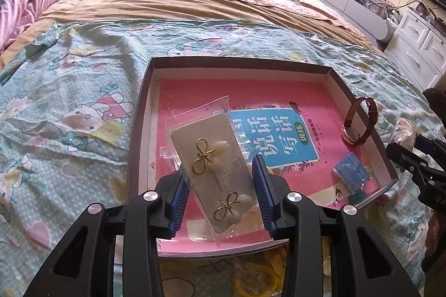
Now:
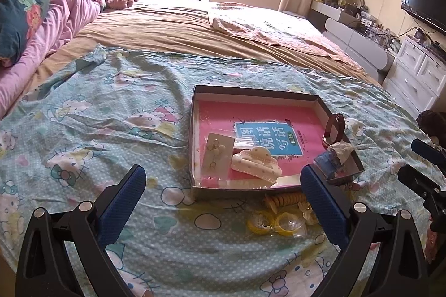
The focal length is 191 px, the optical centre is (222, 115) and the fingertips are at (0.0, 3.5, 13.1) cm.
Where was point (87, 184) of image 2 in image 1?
[19, 225]
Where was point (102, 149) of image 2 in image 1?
[30, 170]
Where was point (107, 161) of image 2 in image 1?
[34, 190]
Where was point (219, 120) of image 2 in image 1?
[190, 109]
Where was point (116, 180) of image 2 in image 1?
[46, 219]
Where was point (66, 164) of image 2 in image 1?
out of view
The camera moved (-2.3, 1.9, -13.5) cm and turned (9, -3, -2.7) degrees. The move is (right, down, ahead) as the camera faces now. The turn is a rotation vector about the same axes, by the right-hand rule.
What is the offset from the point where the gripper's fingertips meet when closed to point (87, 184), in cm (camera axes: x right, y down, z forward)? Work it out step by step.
In image 1: (19, 225)
Lens distortion: too large to triangulate
Depth by eye ~ 20.9 cm
Right of the camera ~ -19.1 cm
Down from the camera ~ 9.9 cm
From the fingertips = (right, down, depth) - fingertips = (-19.1, 9.9, 20.9) - (0.0, 3.5, 13.1) = (-19.1, 6.4, 7.8) cm
Between the fingers? no
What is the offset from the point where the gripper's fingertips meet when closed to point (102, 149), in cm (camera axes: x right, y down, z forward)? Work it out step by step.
In image 1: (30, 170)
Lens distortion: too large to triangulate
Depth by eye ~ 26.4 cm
Right of the camera ~ -19.5 cm
Down from the camera ~ 5.6 cm
From the fingertips = (right, down, depth) - fingertips = (-19.5, 5.6, 26.4) - (0.0, 3.5, 13.1) = (-19.5, 2.1, 13.3) cm
Between the fingers? no
